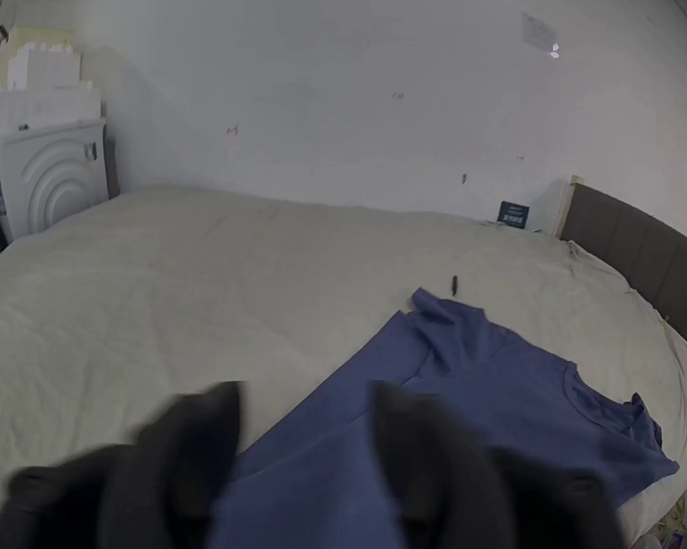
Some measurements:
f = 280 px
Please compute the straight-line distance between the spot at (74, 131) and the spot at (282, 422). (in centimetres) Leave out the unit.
121.6

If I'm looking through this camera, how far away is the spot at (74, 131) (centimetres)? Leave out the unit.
62.1

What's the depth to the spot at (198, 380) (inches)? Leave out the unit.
11.5

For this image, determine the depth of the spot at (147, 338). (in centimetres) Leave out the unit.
32.2

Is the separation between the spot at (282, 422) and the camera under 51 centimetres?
Yes

